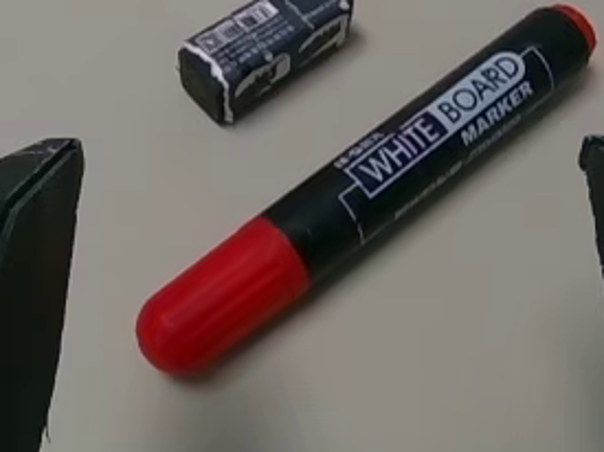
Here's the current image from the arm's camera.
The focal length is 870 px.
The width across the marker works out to 0.7 in.
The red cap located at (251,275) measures 0.7 in across.
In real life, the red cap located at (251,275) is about 1.3 in long.
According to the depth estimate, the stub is 7.9 in from the camera.
